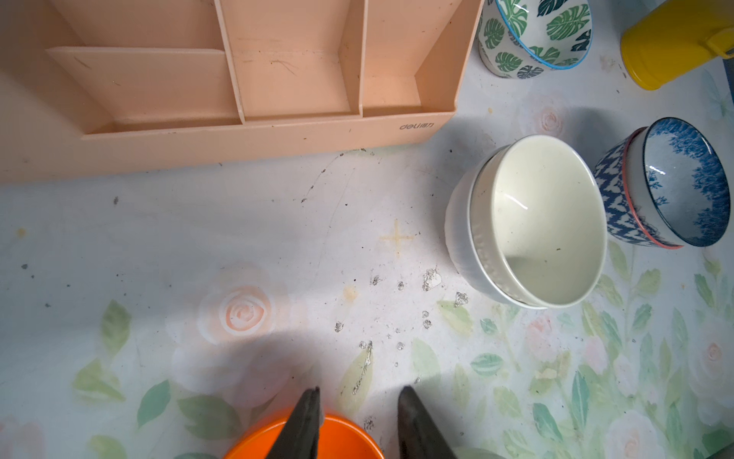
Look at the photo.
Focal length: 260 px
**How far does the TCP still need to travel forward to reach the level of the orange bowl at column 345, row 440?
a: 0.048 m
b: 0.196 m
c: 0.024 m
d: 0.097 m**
c

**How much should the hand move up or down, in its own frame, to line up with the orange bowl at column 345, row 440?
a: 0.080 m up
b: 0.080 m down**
b

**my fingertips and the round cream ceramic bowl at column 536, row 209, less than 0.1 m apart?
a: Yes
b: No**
b

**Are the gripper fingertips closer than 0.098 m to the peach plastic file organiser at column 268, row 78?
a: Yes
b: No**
b

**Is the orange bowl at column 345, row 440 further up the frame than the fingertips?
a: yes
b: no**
b

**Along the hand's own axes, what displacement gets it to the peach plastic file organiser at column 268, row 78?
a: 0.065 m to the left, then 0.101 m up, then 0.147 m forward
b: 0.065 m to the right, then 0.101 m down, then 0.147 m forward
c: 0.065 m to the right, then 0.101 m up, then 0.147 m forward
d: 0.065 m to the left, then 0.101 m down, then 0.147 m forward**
a

